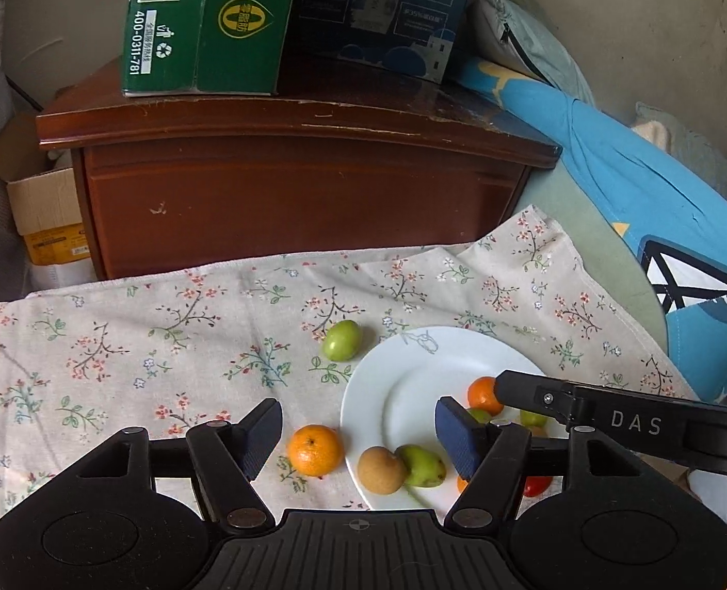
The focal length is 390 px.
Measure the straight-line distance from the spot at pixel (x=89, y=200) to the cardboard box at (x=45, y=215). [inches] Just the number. 6.5
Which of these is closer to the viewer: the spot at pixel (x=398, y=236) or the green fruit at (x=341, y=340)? green fruit at (x=341, y=340)
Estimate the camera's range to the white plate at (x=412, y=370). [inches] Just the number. 11.9
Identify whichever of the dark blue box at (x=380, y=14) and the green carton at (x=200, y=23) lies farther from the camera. dark blue box
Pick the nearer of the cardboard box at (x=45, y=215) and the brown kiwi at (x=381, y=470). brown kiwi
